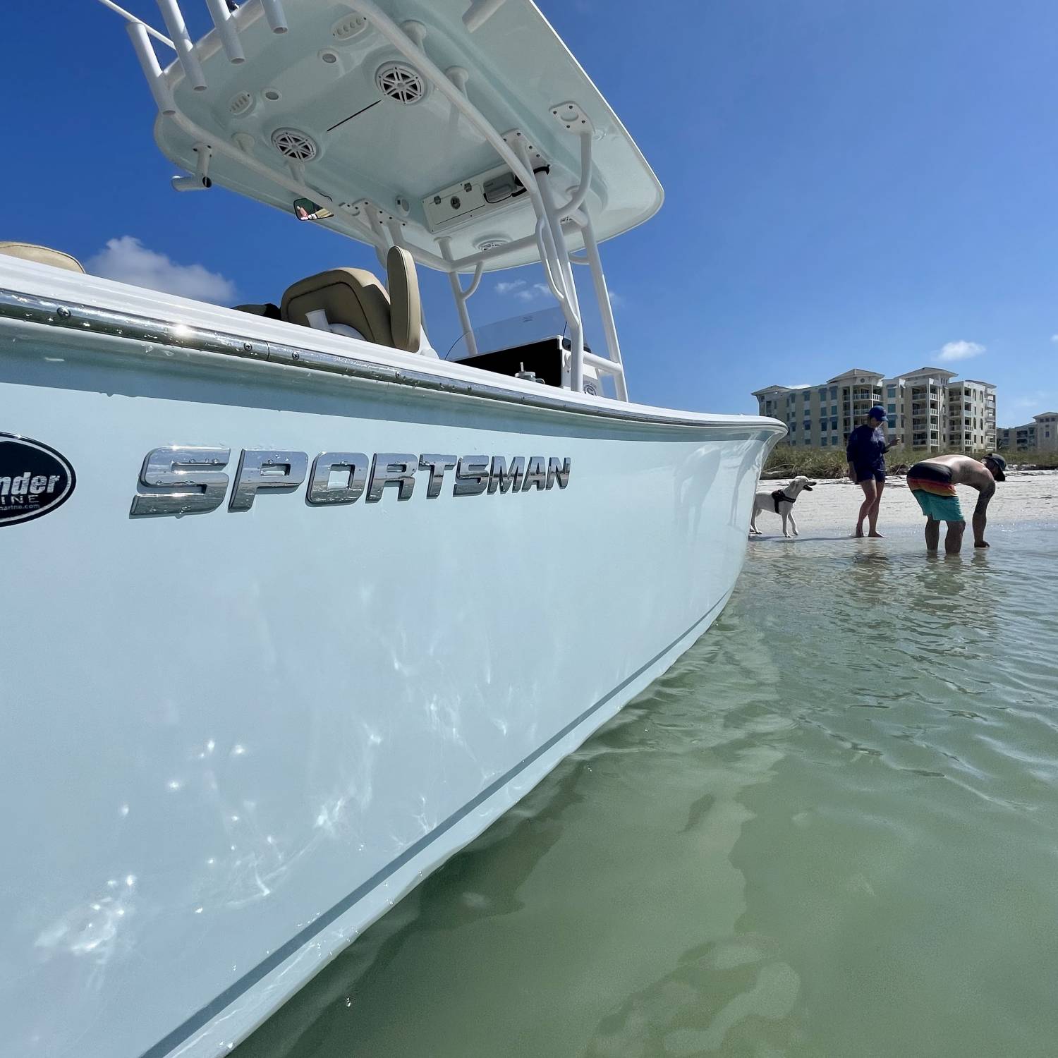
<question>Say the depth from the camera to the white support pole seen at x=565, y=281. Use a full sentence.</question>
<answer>The white support pole seen at x=565, y=281 is at a depth of 424.9 centimetres.</answer>
